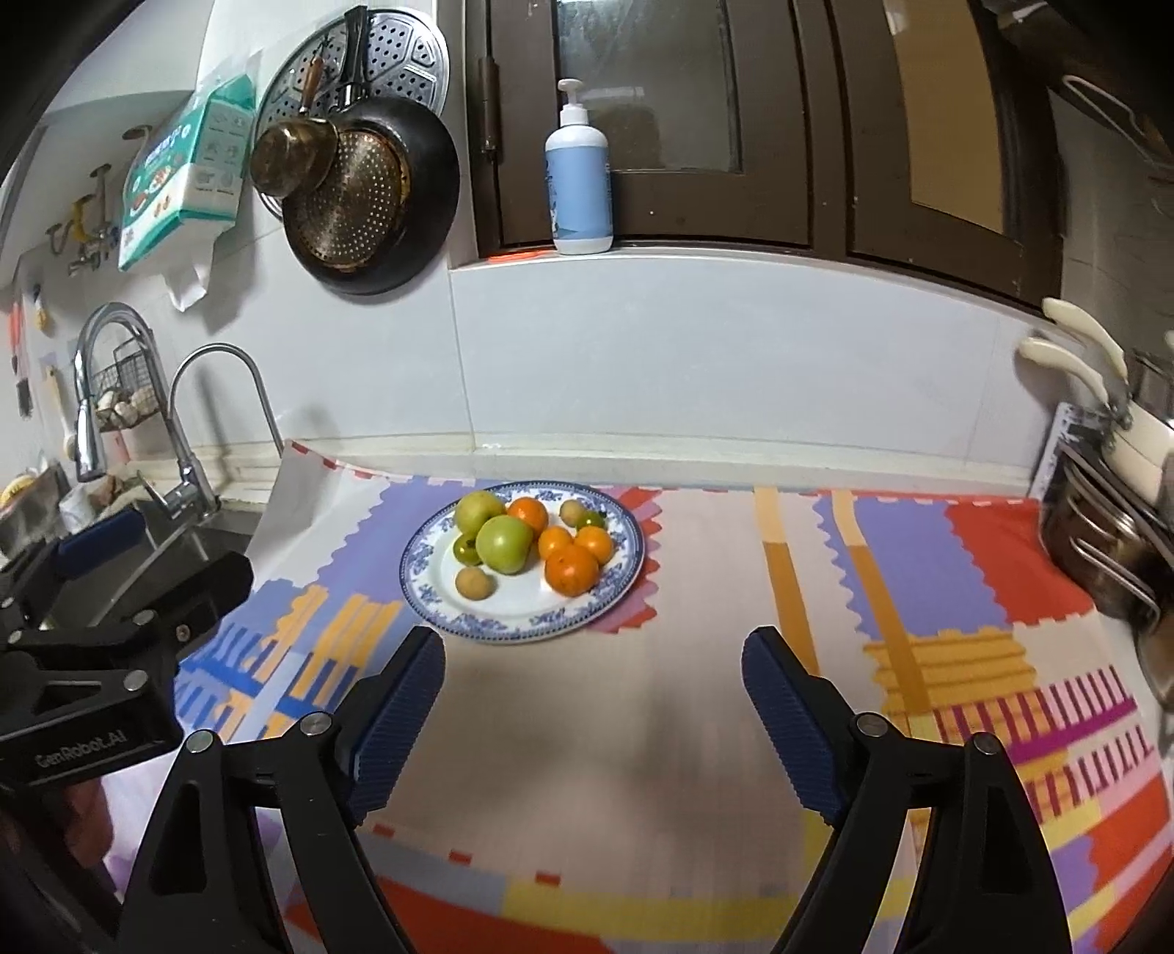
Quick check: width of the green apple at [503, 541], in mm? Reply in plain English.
46 mm wide.
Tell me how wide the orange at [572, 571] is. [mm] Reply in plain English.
Approximately 40 mm.
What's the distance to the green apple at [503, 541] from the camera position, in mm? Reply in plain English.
Its depth is about 361 mm.
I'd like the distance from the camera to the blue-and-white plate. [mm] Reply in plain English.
About 343 mm.
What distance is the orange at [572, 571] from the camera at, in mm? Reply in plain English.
It's 340 mm away.
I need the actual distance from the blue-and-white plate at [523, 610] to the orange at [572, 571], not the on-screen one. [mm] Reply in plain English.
roughly 50 mm
